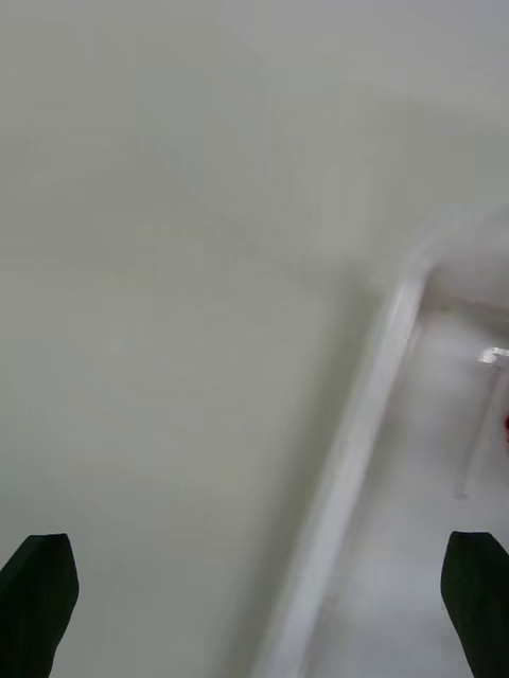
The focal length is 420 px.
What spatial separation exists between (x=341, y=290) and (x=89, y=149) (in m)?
0.202

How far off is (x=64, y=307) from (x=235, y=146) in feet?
0.515

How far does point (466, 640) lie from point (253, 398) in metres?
0.174

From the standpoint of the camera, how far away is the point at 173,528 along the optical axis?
0.245 metres

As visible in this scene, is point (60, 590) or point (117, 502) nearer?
point (60, 590)

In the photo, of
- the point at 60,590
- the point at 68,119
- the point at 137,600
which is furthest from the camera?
the point at 68,119

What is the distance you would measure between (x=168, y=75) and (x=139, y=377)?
214 millimetres

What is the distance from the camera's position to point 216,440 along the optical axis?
0.819ft

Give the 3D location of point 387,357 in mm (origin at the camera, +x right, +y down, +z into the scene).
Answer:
(81, 10, 245)

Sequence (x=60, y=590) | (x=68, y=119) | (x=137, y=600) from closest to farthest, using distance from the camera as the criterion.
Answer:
(x=60, y=590), (x=137, y=600), (x=68, y=119)

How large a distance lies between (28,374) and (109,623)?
0.159 metres

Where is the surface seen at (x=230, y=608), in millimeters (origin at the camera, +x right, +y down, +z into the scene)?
(-10, 152, 234)

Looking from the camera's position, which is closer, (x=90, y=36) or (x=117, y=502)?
(x=117, y=502)

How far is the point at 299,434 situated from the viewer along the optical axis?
0.803 ft

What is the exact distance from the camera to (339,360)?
248mm

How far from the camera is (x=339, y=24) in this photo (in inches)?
11.16

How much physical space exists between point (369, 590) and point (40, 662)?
195mm

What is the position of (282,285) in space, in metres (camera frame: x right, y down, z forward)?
(0.021, -0.034, 0.260)

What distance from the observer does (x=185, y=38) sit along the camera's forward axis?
11.66 inches

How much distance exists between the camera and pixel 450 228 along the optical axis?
25.3cm

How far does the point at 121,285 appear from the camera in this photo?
27.2 centimetres

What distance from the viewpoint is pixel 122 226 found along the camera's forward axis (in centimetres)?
27.9
